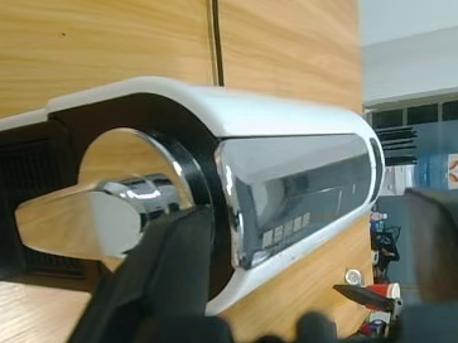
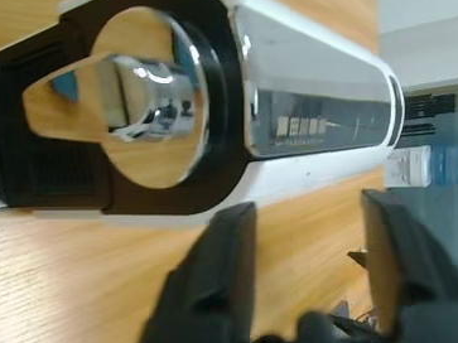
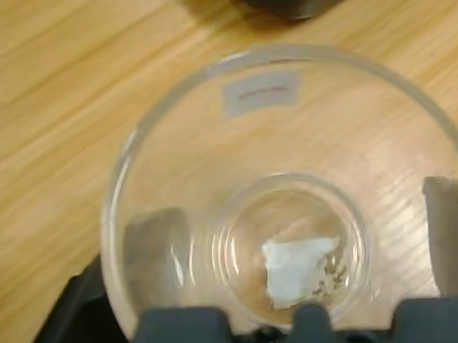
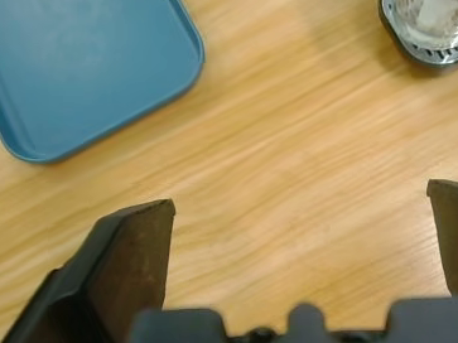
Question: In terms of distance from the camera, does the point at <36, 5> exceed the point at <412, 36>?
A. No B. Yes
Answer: B. Yes

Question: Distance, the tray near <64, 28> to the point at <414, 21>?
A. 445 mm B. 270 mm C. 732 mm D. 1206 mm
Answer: B. 270 mm

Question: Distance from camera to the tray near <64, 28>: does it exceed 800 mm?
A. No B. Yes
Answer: A. No

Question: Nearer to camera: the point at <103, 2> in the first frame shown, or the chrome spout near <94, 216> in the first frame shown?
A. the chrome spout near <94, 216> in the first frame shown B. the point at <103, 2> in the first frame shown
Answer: A. the chrome spout near <94, 216> in the first frame shown

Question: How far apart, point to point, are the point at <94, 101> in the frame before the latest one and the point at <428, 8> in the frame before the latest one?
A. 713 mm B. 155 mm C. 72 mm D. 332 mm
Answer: B. 155 mm

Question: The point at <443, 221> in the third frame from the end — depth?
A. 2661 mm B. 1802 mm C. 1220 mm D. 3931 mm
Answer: B. 1802 mm

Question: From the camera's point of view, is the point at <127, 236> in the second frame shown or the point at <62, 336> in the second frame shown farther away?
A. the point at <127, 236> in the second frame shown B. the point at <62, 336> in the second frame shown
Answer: A. the point at <127, 236> in the second frame shown

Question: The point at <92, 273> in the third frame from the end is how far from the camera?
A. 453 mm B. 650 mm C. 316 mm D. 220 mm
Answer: C. 316 mm

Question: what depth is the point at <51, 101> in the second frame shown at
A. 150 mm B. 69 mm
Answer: A. 150 mm

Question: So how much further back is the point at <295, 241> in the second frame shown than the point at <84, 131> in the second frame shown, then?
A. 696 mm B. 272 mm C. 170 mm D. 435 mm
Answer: D. 435 mm

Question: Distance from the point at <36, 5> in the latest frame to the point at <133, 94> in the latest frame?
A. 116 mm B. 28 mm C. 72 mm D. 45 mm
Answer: A. 116 mm

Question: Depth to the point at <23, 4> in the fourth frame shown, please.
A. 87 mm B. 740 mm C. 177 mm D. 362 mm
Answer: D. 362 mm

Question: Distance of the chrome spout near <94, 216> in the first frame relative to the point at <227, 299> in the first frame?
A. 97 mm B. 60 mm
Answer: B. 60 mm

